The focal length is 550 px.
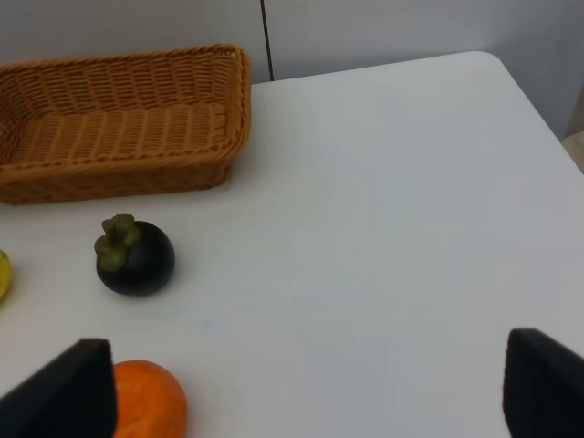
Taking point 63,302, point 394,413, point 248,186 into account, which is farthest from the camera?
point 248,186

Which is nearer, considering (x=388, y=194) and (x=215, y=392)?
(x=215, y=392)

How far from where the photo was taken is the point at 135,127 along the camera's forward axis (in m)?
0.64

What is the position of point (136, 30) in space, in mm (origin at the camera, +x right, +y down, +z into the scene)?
(-187, -234, 676)

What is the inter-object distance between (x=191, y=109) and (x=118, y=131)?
87mm

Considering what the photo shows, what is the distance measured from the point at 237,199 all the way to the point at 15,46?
36.4cm

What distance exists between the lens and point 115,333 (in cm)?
45.4

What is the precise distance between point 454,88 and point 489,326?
1.081ft

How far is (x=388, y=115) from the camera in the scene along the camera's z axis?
628 mm

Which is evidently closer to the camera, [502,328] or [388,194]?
[502,328]

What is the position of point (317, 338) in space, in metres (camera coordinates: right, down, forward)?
(0.021, 0.091, 0.434)

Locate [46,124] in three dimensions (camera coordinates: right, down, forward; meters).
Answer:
(-0.288, -0.116, 0.656)

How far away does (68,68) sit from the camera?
628 millimetres

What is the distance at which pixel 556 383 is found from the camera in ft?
0.32

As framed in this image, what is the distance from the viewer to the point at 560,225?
492 millimetres

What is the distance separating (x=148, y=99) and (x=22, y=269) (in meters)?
0.25

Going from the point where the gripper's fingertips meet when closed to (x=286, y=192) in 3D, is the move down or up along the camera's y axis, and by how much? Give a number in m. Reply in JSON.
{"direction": "up", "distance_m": 0.061}

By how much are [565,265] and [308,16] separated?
0.42 meters

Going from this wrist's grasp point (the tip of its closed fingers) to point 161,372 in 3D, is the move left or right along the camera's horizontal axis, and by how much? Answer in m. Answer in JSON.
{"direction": "left", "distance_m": 0.093}

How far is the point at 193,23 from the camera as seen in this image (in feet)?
2.21

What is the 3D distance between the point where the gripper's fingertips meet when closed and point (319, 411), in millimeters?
293

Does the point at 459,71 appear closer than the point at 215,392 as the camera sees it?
No

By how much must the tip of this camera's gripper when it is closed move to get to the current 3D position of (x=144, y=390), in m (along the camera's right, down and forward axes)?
(-0.100, 0.079, 0.244)

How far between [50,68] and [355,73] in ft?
1.18

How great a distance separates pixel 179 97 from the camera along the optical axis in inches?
25.86

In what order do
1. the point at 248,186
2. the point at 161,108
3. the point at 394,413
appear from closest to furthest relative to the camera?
the point at 394,413, the point at 248,186, the point at 161,108

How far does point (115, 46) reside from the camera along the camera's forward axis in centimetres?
68.9
